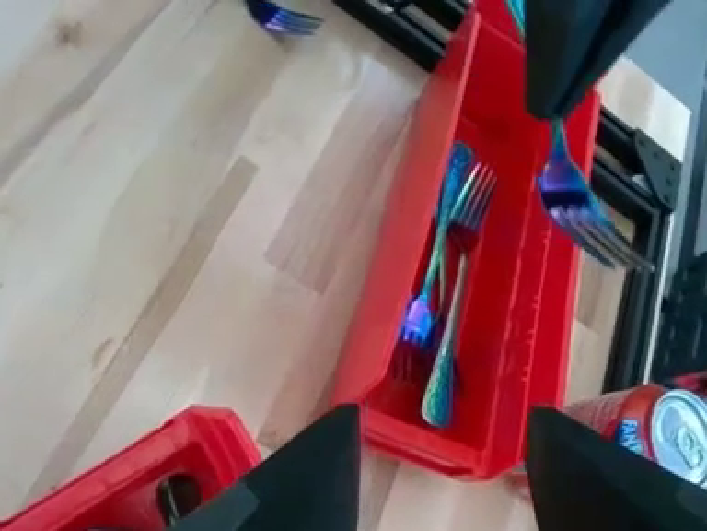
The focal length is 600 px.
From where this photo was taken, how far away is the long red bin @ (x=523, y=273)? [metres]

0.386 m

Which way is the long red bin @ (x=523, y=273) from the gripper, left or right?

right

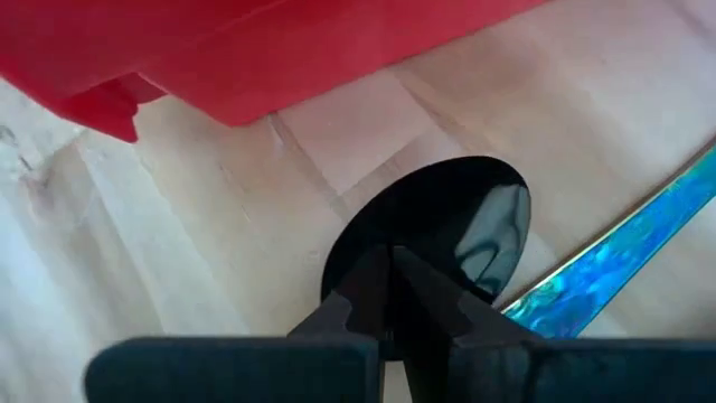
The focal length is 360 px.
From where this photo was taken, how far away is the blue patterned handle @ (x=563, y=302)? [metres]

0.105 m

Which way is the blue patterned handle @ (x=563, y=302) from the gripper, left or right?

right

